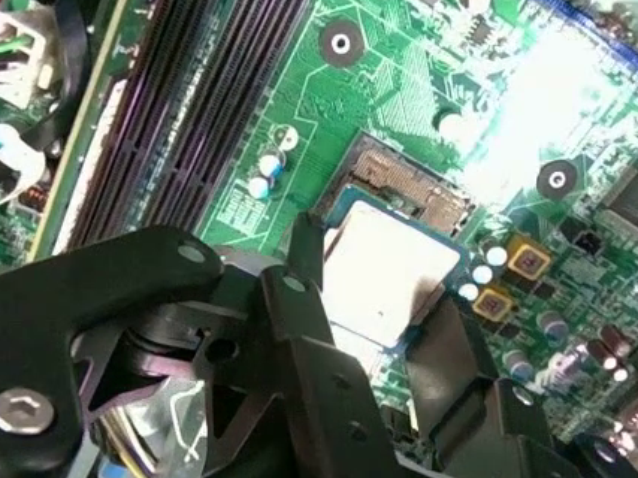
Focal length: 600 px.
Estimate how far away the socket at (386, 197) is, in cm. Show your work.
Real span ≈ 4.2 cm
Endpoints: (337, 169), (453, 235)
Span in pixels = sqrt((453 - 337)^2 + (235 - 169)^2) = 133 px
Depth = focal length * real span / span in pixels = 600 * 4.2 / 133 = 18.9 cm
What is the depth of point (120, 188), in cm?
17.3
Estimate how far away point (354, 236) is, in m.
0.146
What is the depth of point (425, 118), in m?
0.168
